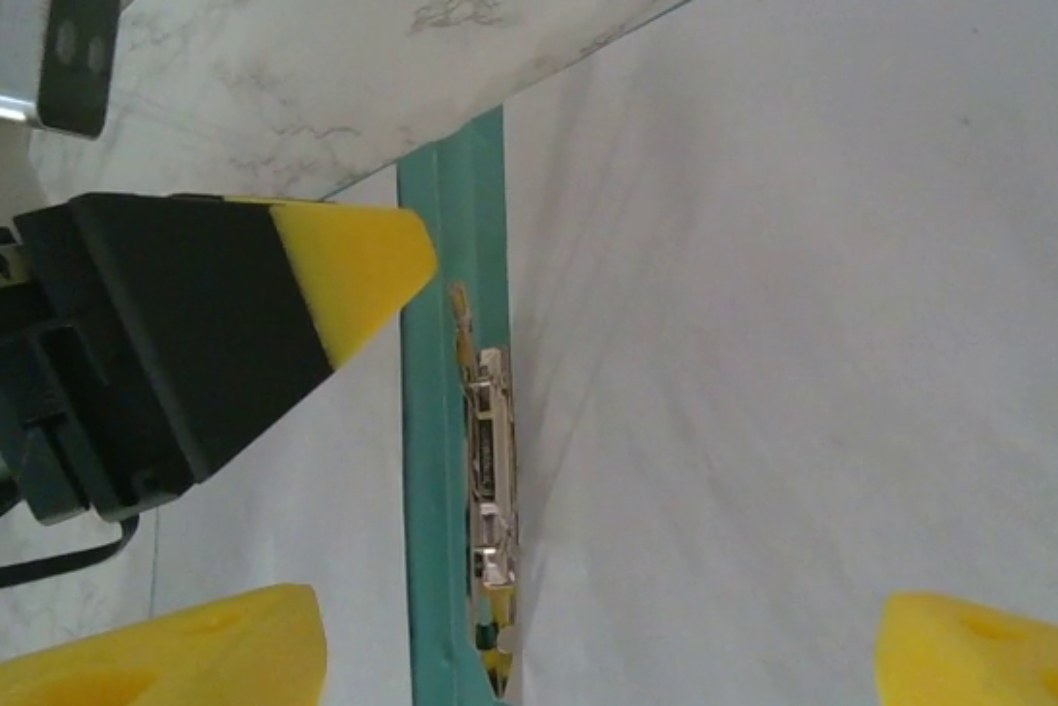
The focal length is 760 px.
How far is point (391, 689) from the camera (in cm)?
26.6
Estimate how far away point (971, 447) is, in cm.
16.4
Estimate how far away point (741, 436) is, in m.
0.20
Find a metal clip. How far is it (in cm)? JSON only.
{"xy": [482, 366], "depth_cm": 26.1}
